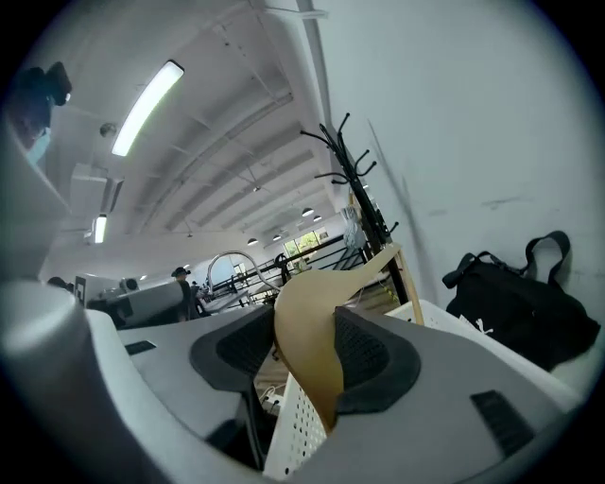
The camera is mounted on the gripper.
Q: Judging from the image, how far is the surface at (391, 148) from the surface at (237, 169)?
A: 3.73 m
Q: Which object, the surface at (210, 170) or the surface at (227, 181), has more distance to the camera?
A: The surface at (227, 181)
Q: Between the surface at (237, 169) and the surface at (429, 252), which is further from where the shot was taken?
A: The surface at (237, 169)
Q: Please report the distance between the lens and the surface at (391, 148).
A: 0.58 m
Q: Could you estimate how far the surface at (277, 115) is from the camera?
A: 2.30 m
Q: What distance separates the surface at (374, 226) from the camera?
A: 0.69 m
